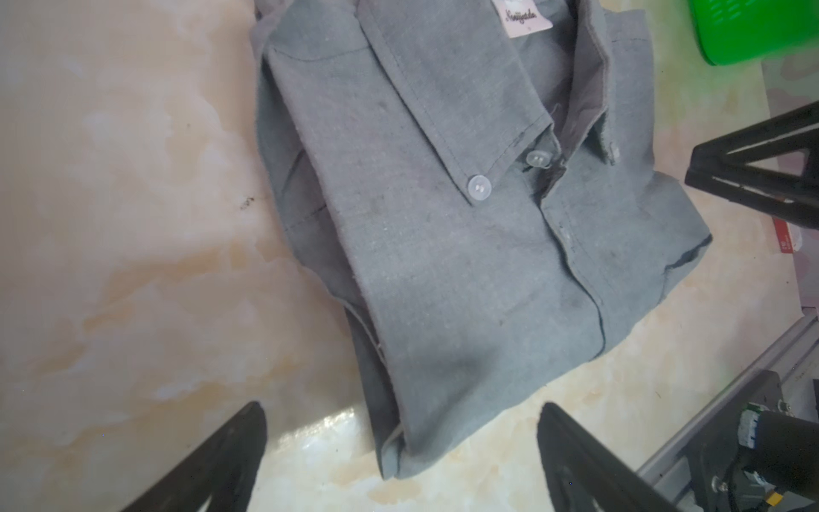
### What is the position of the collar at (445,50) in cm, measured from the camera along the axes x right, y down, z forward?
2.2, -9.0, 13.5

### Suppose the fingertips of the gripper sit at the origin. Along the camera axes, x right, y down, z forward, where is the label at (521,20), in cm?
7.3, -18.0, 7.4

